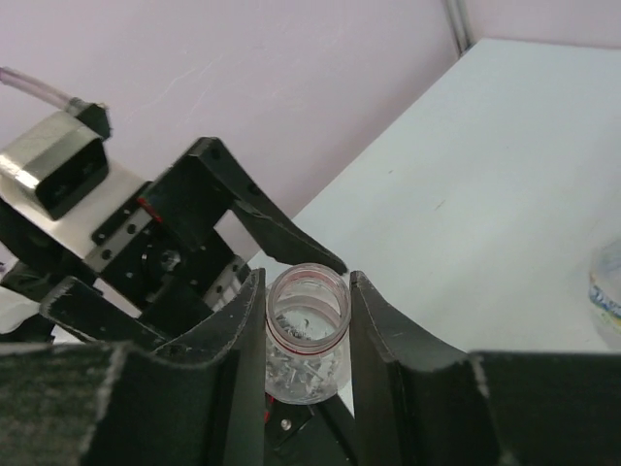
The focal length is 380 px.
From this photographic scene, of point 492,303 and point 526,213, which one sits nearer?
point 492,303

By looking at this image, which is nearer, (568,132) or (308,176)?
(568,132)

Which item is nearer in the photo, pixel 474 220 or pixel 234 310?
pixel 234 310

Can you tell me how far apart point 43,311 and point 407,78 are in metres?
0.824

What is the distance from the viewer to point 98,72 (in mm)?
562

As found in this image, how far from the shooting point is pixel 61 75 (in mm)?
542

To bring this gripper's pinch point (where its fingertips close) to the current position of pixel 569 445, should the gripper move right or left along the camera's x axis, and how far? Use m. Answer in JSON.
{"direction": "right", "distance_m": 0.021}

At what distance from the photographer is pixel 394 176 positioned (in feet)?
2.320

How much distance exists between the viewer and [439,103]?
0.760 meters

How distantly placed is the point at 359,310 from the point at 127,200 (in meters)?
0.173

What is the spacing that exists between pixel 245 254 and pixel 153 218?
2.003ft

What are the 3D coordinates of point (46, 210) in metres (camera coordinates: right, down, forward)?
(-0.135, -0.013, 0.188)

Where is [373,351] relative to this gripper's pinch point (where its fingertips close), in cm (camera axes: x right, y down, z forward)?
(0.6, -0.6, -11.5)

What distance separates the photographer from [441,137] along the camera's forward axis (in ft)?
2.305

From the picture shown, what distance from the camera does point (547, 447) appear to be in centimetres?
2.9

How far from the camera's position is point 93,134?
0.618 feet

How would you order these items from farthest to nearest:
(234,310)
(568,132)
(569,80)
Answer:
(569,80) > (568,132) > (234,310)

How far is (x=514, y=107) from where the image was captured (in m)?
0.651

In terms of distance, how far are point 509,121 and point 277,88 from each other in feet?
1.355

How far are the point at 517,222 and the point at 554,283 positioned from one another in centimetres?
10.4

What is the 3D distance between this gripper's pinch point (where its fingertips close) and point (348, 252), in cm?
51.3

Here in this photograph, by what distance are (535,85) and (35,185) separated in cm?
74.2

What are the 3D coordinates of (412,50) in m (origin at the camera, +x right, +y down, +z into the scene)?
(0.209, -0.393, 0.803)

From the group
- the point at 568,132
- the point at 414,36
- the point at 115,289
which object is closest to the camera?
the point at 115,289

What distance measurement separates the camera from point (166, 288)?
0.776ft

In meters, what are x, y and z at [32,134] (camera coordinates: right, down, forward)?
(-0.133, -0.047, 0.176)

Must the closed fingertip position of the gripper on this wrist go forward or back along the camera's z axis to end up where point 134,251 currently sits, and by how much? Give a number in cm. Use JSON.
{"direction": "forward", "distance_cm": 7.7}
